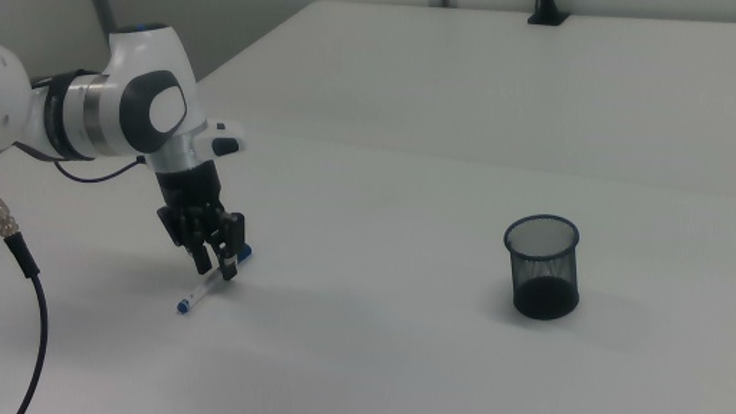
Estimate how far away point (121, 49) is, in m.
1.02
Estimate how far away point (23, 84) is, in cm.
79.0
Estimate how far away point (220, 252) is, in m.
1.17
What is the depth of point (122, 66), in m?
1.00
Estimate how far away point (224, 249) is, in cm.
116.4
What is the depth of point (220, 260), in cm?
118.4
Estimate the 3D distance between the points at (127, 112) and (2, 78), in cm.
20.9
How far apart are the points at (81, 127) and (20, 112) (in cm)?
19.3
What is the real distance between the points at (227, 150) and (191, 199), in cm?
8.0
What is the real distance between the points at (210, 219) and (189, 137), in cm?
12.1
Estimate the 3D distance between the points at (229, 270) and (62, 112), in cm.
32.0
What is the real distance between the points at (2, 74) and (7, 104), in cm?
2.6
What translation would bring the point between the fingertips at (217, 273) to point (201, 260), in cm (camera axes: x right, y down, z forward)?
-2.2, -1.8, 0.1
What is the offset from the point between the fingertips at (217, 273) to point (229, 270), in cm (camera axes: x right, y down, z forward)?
2.2, -0.6, -2.9
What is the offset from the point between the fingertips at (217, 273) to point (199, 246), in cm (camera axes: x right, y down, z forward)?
-2.5, -3.9, -0.5
